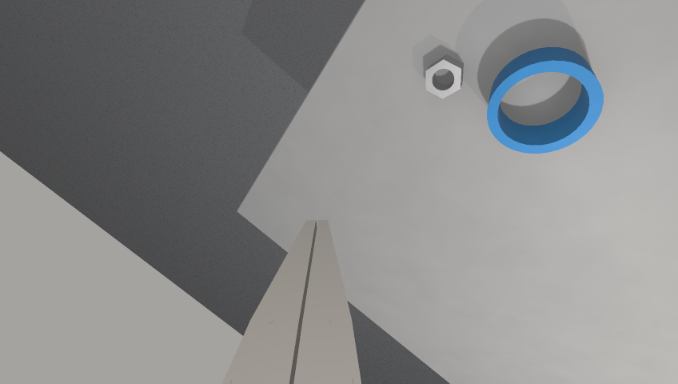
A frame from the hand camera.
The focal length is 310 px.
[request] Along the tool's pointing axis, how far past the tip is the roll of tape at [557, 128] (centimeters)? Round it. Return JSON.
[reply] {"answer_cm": 22}
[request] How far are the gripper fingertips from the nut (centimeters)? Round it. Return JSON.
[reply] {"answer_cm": 31}
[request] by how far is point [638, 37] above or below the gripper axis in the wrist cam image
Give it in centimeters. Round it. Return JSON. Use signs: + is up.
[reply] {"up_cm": 6}
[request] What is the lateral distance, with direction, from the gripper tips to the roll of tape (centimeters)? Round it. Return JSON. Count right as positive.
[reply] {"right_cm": 24}
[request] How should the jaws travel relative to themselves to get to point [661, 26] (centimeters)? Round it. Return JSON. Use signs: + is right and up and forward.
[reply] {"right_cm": 29, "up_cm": 7, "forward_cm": 21}
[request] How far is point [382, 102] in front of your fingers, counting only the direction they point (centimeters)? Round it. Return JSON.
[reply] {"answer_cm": 32}
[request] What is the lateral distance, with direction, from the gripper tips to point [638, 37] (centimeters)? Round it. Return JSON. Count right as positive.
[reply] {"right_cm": 28}
